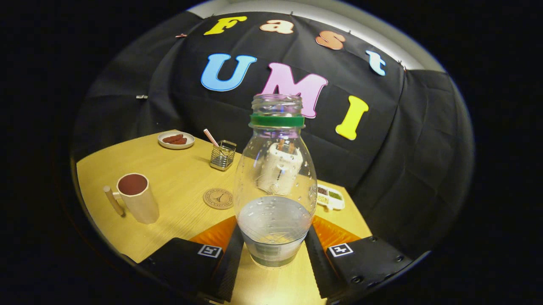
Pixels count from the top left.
Q1. How far into the scene is the striped straw at (211, 138), counting from the camera in cm? Use a full sentence.
A1. The striped straw at (211, 138) sits 46.0 cm from the camera.

Q2. Out of the printed emblem at (218, 198) and pixel (275, 58), which is closer in? Use a full sentence.
A2. Of the printed emblem at (218, 198) and pixel (275, 58), the shallower in depth is the printed emblem at (218, 198).

Q3. hey which is further back, the light wooden tabletop at (178, 178) or pixel (186, 81)
Use a full sentence.
A3. Between the light wooden tabletop at (178, 178) and pixel (186, 81), the one lying at greater depth is pixel (186, 81).

